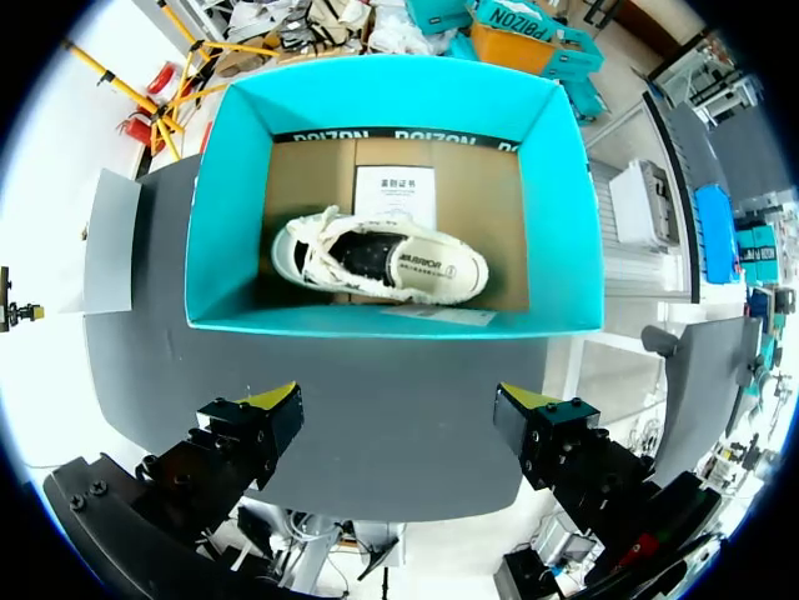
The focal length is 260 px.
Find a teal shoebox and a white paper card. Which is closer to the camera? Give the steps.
Teal shoebox: pixel (512, 111), depth ≈ 25.8 cm
White paper card: pixel (387, 190), depth ≈ 34.4 cm
Depths: 25.8 < 34.4
Closer: teal shoebox
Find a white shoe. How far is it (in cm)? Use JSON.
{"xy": [387, 256], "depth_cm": 26.0}
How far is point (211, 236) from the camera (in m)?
0.23
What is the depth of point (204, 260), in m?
0.22
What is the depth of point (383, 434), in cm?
35.1
